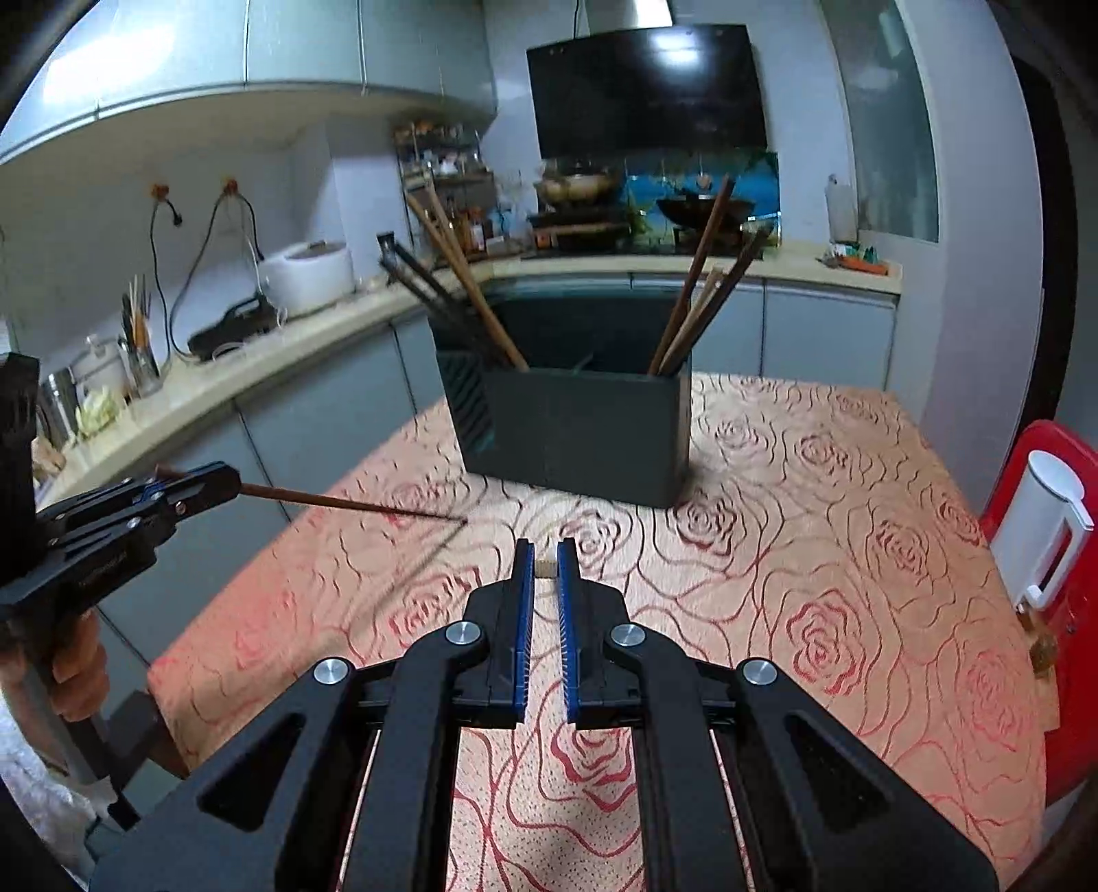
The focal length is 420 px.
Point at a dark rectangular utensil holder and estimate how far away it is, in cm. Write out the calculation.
Location: (581, 423)
Endpoints: (560, 489), (561, 296)
Apparent size = √((561 - 560)² + (489 - 296)²) = 193 px
Actual size ≈ 16.3 cm
Depth = focal length × actual size / apparent size = 420 × 16.3 / 193 = 35.5 cm
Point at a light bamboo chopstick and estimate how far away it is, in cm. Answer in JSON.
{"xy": [455, 258], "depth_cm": 28.9}
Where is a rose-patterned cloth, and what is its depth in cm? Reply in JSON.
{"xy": [821, 543], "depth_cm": 26.8}
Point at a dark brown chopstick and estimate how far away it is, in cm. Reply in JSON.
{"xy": [680, 308], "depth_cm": 24.8}
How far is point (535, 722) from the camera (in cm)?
19.3
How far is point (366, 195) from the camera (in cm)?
115.6
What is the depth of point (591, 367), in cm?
34.2
